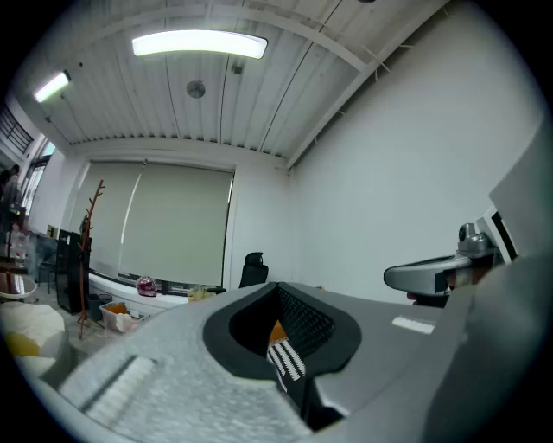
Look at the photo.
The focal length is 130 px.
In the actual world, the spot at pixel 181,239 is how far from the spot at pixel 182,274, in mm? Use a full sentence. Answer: distance from the spot at pixel 181,239 to the spot at pixel 182,274 is roughly 537 millimeters
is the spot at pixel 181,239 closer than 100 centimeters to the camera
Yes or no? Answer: no
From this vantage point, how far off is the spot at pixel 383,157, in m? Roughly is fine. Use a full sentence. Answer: The range from the camera to the spot at pixel 383,157 is 0.86 meters.
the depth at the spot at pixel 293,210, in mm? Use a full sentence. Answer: The distance from the camera to the spot at pixel 293,210 is 2286 millimeters.
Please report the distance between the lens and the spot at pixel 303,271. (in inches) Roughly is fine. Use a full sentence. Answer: The distance between the lens and the spot at pixel 303,271 is 67 inches.
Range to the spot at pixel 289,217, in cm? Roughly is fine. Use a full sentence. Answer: The distance between the lens and the spot at pixel 289,217 is 224 centimeters.
